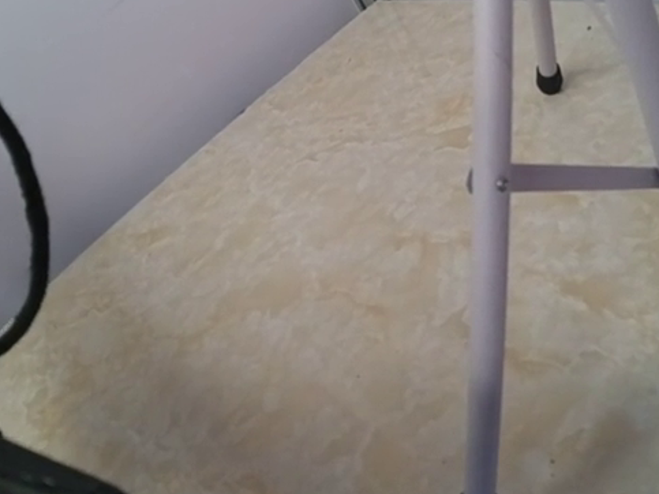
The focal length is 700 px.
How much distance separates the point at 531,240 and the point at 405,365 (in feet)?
0.34

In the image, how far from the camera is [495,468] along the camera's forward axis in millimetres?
264

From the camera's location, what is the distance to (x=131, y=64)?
29.73 inches

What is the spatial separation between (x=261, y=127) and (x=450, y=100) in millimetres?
236

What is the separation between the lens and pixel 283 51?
85.6cm

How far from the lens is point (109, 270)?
0.66 m

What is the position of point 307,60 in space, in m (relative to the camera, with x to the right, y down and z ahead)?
(-0.026, -0.218, 0.800)

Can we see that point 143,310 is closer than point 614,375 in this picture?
No

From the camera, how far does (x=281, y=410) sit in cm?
40.5

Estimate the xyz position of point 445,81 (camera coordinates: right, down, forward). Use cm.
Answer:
(10.1, -14.4, 59.1)

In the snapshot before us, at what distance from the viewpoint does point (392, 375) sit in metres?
0.38

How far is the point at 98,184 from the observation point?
76.9 centimetres

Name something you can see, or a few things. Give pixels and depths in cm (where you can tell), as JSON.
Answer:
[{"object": "black cable", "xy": [34, 217]}, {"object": "tripod leg", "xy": [490, 246], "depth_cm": 23.6}]

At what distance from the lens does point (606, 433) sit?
0.29 m

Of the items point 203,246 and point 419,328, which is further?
point 203,246

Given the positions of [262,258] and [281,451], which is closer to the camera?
[281,451]

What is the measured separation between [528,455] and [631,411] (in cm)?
5.0

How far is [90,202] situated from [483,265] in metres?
0.62
